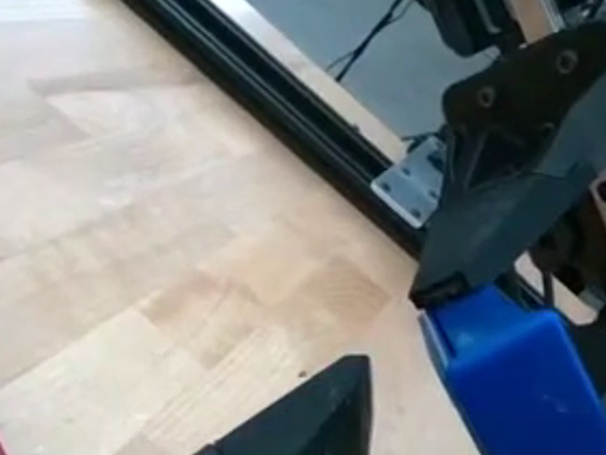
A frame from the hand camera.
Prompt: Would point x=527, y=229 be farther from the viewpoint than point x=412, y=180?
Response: no

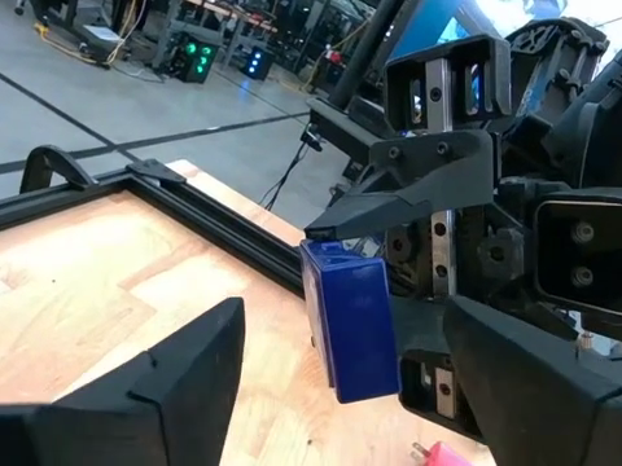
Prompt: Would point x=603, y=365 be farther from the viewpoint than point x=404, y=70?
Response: no

